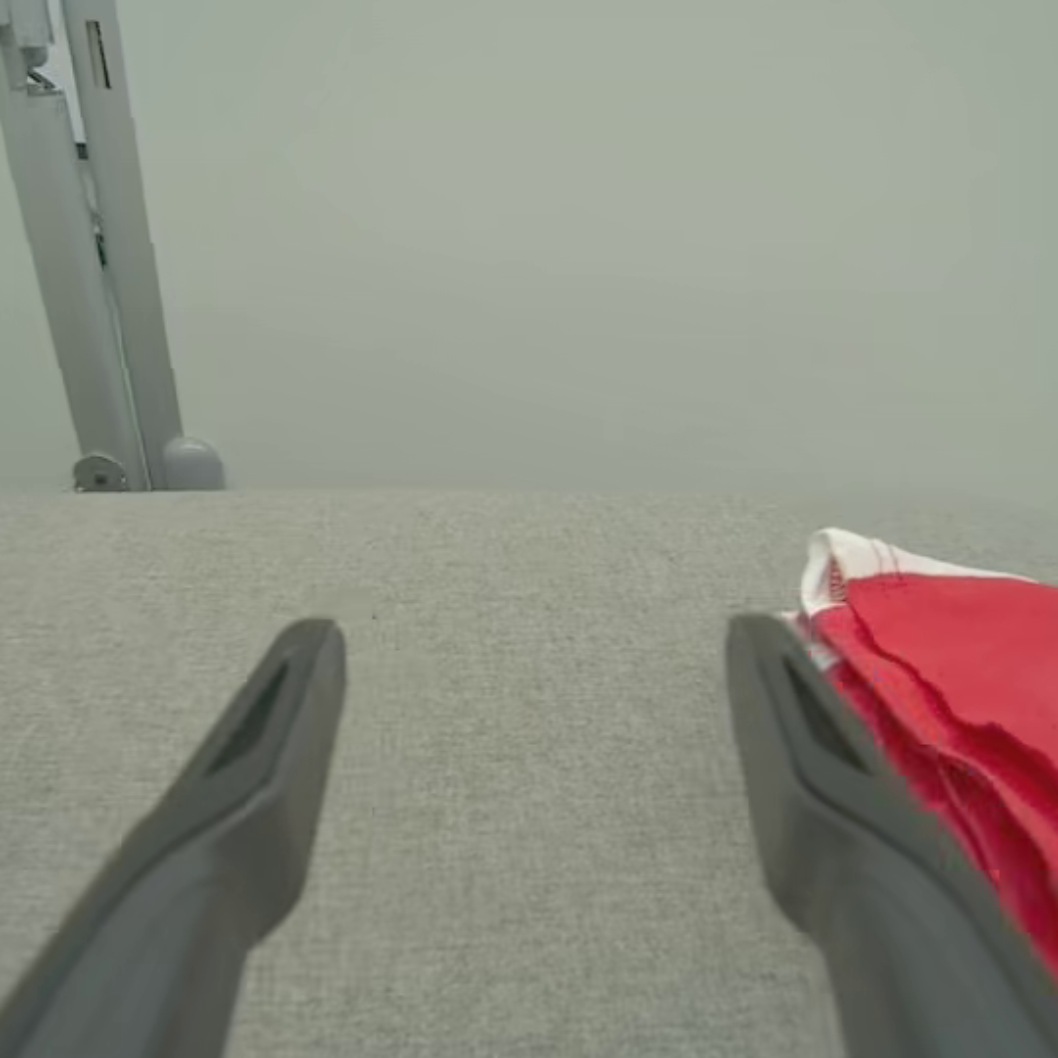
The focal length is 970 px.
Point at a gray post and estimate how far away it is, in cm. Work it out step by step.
Location: (67, 200)
Edge pixels: (17, 192), (139, 165)
Span in pixels = sqrt((139 - 17)**2 + (192 - 165)**2) = 125 px
Real span ~ 7.6 cm
Distance from the camera = focal length * real span / span in pixels = 970 * 7.6 / 125 = 59.0 cm
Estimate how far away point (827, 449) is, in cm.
72.1
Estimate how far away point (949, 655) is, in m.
0.22
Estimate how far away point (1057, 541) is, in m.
0.39
